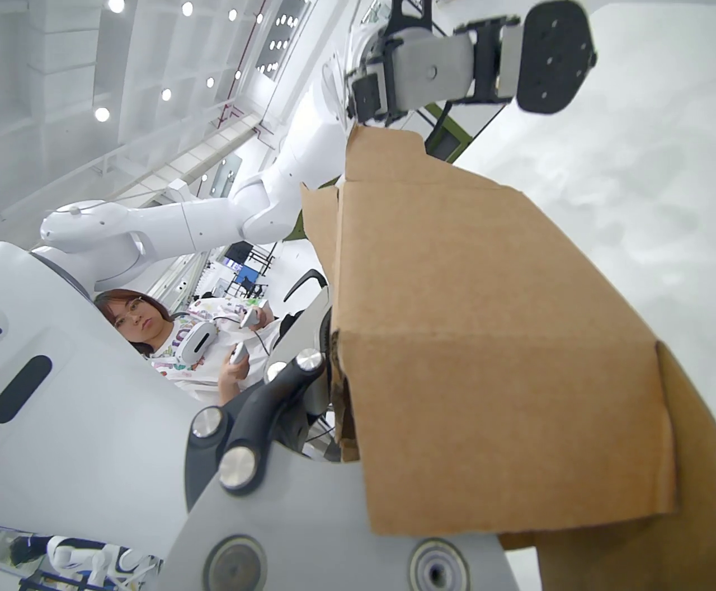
Now find how far the surface at (x=149, y=436) is from the surface at (x=321, y=388). Use cm.
approx. 40 cm
Now find how far the surface at (x=224, y=491) is from the surface at (x=593, y=62). Use cm.
approx. 23 cm
Now find how far the surface at (x=210, y=113) is from the surface at (x=228, y=166). Use cm.
approx. 134 cm
between the surface at (x=149, y=436) and the surface at (x=451, y=373) which is further from camera
the surface at (x=149, y=436)
What's the depth to the surface at (x=224, y=491), in cm?
approx. 5 cm
What depth would a depth sensor at the camera report for the surface at (x=321, y=388), in cm?
approx. 8 cm
What is the distance between the camera and the surface at (x=228, y=166), in cm?
approx. 631 cm
